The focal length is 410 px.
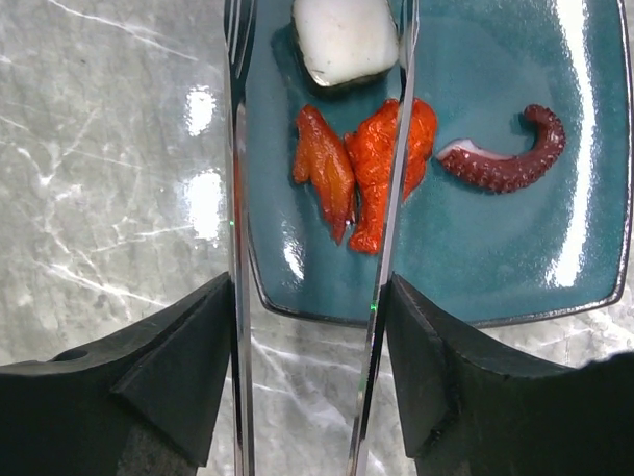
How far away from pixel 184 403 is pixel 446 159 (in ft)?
0.48

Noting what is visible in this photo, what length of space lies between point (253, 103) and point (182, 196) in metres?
0.06

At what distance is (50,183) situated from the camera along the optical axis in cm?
21.7

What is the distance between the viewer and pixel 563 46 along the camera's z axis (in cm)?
19.3

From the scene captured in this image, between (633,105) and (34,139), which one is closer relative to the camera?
(633,105)

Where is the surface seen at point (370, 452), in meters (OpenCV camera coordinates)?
(0.028, 0.113, 0.216)

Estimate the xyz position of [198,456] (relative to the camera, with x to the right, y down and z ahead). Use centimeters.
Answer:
(-3.0, 5.6, 10.6)

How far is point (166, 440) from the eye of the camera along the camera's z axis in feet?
0.28

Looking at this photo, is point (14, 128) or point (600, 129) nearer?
point (600, 129)

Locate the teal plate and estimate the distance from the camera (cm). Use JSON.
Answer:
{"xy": [504, 254], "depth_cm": 19.6}

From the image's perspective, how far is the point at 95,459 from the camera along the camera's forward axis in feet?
0.21

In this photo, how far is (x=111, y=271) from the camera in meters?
0.22

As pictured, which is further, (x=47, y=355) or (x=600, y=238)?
(x=47, y=355)

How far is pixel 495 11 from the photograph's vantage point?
19.6 centimetres

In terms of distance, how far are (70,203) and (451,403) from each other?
8.59 inches

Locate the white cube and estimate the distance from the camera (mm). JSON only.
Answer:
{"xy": [345, 32], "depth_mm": 170}

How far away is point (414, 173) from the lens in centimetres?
18.3

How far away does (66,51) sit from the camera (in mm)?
215

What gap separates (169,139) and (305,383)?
147 millimetres
